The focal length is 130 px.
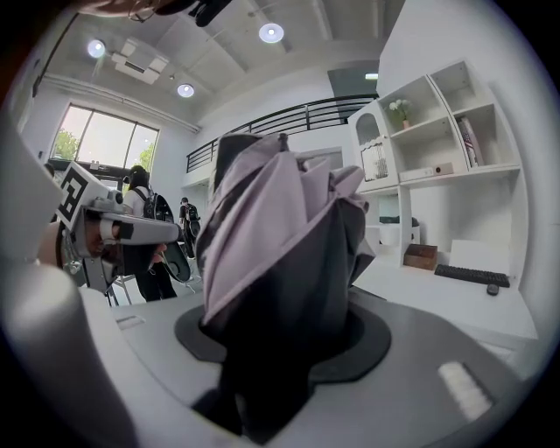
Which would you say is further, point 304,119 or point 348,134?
point 304,119

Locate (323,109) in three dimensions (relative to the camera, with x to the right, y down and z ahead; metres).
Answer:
(0.890, -2.397, 2.269)

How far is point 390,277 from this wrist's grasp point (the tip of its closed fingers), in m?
0.752

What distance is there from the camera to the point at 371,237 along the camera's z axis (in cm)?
89.3

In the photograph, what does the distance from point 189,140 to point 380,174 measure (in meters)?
5.623

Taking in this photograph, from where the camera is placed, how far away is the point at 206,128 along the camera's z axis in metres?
3.647

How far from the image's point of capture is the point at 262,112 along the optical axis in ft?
9.215

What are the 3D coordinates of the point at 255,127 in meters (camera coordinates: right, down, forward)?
(-0.664, -2.416, 2.942)

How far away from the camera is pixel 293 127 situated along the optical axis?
2547 millimetres

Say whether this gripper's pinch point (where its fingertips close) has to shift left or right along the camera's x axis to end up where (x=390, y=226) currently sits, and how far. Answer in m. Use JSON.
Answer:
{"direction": "right", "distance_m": 0.695}

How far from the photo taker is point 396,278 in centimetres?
51.2

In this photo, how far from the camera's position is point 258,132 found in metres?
2.934

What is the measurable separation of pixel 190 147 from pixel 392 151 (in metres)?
5.593

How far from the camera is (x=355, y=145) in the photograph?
85.4 cm

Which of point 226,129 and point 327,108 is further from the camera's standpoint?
point 226,129

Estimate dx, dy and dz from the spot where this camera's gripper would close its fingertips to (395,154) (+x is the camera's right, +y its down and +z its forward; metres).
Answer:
(0.705, -0.466, 0.508)

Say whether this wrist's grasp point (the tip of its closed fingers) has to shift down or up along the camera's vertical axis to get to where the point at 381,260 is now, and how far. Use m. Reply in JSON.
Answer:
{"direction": "down", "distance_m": 0.221}

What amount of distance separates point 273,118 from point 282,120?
10.28 inches

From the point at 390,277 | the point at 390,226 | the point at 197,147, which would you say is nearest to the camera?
the point at 390,277

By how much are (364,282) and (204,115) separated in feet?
20.032

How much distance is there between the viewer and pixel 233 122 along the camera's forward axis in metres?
3.186

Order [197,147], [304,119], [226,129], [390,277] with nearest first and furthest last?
[390,277]
[304,119]
[226,129]
[197,147]

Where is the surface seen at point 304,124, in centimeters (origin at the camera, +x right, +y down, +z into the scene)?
(47.3, -206.0, 242.8)

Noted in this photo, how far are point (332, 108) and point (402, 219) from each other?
289.5cm

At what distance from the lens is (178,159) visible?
11.573ft

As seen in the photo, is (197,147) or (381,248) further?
(197,147)

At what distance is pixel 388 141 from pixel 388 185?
0.288 m
